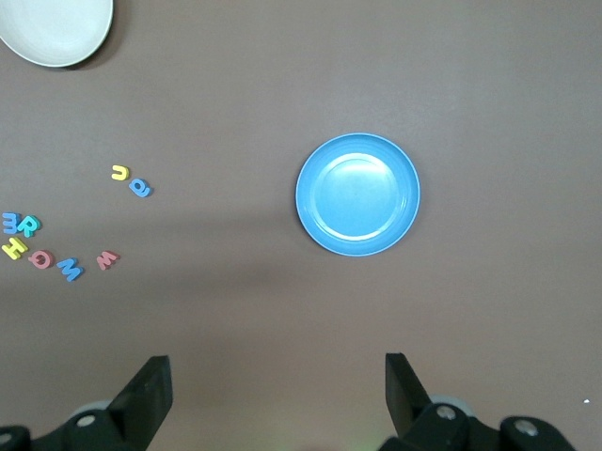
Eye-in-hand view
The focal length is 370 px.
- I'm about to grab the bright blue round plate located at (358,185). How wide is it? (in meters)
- 0.196 meters.
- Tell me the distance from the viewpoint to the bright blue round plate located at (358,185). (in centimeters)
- 59.4 centimeters.
